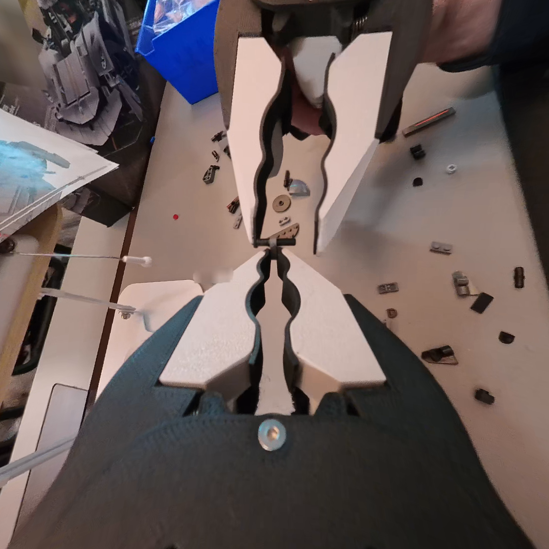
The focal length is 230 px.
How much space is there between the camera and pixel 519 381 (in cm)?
16.8

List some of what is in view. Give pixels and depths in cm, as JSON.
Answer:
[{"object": "round disc", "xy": [281, 204], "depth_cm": 28.9}, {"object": "white table", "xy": [184, 267], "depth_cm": 33.1}, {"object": "grey wedge plate", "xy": [287, 231], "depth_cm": 27.6}, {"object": "grey connector", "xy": [272, 239], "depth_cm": 13.9}]

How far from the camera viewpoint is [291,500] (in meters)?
0.041

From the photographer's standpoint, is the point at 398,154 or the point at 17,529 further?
the point at 17,529

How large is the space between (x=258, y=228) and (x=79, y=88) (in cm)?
42.3

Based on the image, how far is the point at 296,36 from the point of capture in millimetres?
119

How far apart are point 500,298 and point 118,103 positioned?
1.915 feet

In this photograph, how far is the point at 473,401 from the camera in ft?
0.573

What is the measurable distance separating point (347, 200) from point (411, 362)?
8.5 cm

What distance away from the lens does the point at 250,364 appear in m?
0.069

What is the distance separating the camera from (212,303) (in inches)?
3.56

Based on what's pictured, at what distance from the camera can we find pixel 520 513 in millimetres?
152

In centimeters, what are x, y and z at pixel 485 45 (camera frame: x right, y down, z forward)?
(14.9, -16.2, 16.2)

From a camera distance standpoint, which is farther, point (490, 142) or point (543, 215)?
point (490, 142)

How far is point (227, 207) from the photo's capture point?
1.049 ft

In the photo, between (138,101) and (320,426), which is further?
(138,101)

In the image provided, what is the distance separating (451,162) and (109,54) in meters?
0.536

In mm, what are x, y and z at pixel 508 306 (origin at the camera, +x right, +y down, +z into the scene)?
(184, 25, 181)
